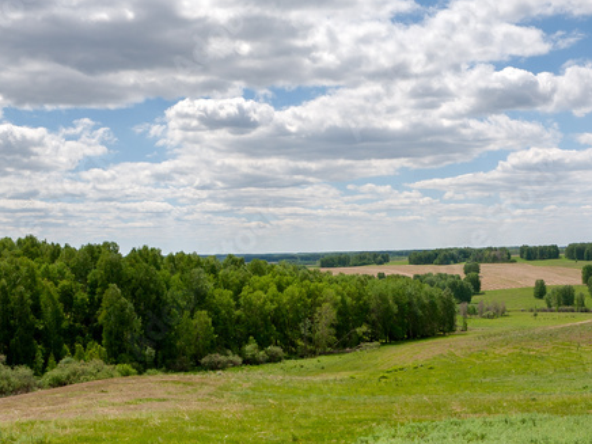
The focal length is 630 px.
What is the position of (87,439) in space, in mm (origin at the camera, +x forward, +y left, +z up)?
(25913, 8610, -9181)

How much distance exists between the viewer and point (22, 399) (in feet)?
150

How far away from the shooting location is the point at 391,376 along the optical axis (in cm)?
5933

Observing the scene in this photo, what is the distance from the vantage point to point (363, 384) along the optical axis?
178 feet

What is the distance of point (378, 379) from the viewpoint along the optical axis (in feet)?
189

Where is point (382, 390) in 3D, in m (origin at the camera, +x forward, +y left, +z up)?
(50.18, -7.20, -14.08)

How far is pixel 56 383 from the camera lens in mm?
67718

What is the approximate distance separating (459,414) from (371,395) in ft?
49.8

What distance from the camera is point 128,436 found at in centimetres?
2633

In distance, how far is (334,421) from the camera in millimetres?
30919

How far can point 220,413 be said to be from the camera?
110 feet

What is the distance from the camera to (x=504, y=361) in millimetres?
62315

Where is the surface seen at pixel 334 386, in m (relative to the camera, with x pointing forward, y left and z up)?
(53.22, -3.48, -14.51)

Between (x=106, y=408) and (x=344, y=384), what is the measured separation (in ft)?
78.5

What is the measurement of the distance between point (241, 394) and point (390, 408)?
13.4 meters
